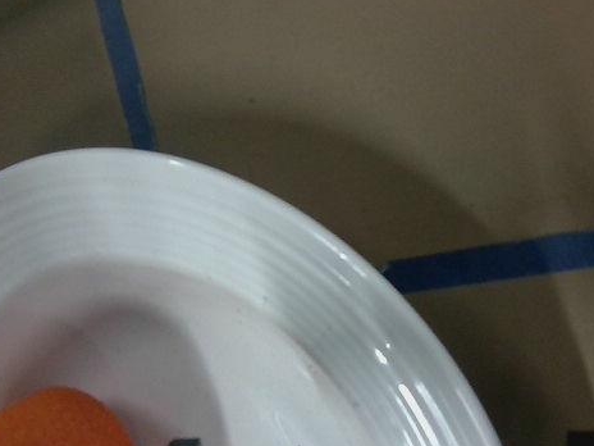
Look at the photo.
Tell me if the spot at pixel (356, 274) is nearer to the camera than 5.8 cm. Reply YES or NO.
NO.
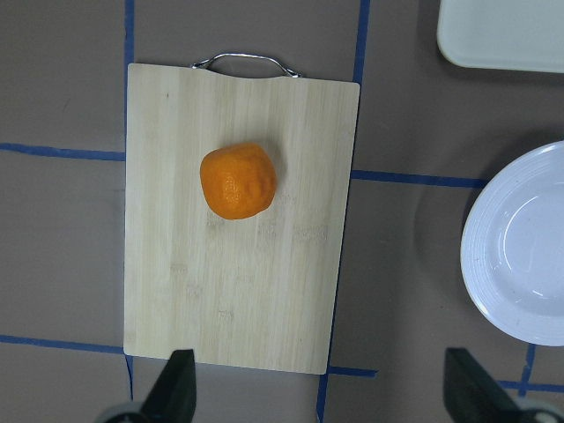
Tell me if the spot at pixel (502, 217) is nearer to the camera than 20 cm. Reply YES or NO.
NO.
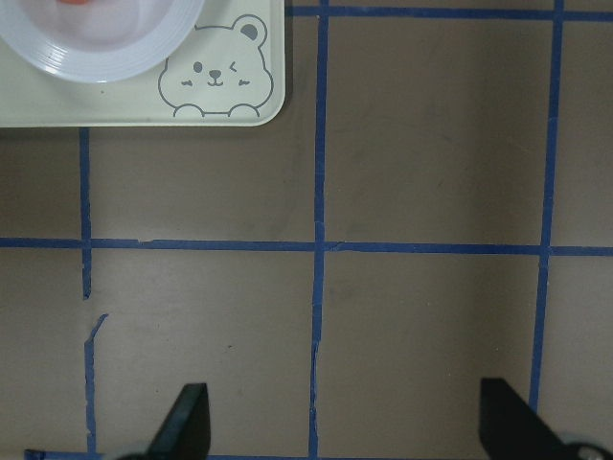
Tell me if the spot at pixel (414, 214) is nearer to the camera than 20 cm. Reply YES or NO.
NO.
